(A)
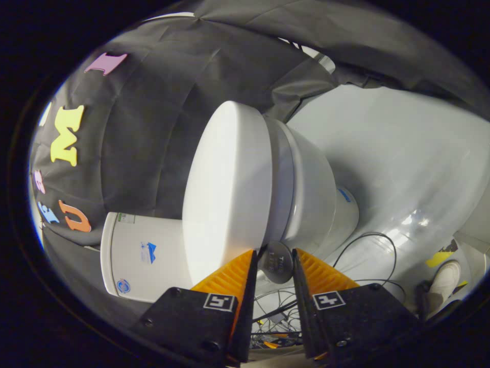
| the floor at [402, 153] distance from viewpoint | 29.0 centimetres |
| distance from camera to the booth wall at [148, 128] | 71.9 centimetres |
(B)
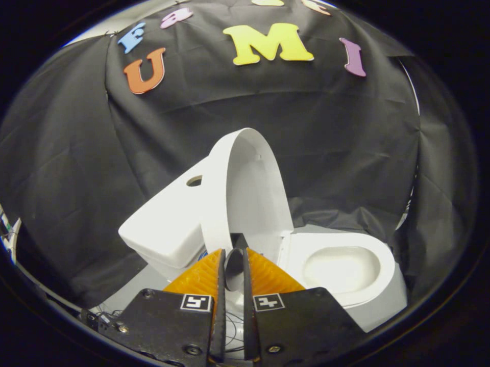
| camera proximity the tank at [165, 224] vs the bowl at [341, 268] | the tank |
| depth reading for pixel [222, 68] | 62.6 centimetres |
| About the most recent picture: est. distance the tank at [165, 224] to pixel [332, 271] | 52.1 centimetres |
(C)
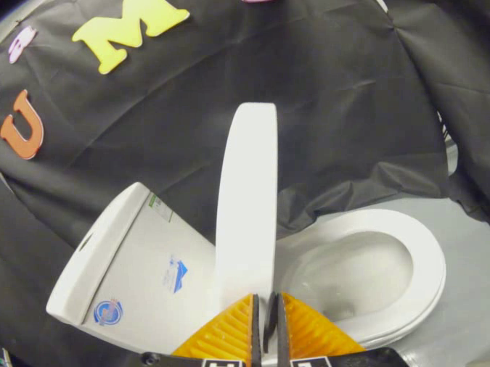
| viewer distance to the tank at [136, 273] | 35.1 centimetres |
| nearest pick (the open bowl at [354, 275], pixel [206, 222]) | the open bowl at [354, 275] |
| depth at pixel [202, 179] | 102.7 centimetres |
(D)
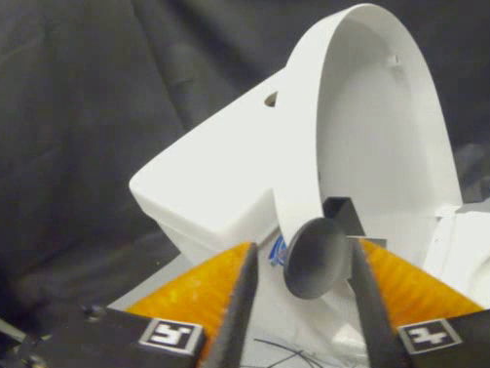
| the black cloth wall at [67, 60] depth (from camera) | 86.2 centimetres |
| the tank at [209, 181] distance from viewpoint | 21.9 centimetres |
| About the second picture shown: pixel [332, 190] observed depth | 98.0 centimetres |
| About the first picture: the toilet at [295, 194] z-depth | 14.3 centimetres |
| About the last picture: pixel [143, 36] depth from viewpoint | 100.8 centimetres |
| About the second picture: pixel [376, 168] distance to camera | 75.4 centimetres |
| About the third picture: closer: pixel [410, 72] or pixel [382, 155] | pixel [410, 72] |
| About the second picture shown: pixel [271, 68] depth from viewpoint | 60.1 centimetres |
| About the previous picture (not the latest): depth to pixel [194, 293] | 42.9 centimetres |
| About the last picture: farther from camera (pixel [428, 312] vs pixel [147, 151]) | pixel [147, 151] |
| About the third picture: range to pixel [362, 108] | 79.6 centimetres |
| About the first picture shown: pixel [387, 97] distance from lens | 32.2 centimetres |
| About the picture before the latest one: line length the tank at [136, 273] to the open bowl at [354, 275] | 43.2 centimetres |
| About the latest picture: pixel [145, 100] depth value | 112.1 centimetres |
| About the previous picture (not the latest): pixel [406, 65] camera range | 54.8 centimetres |
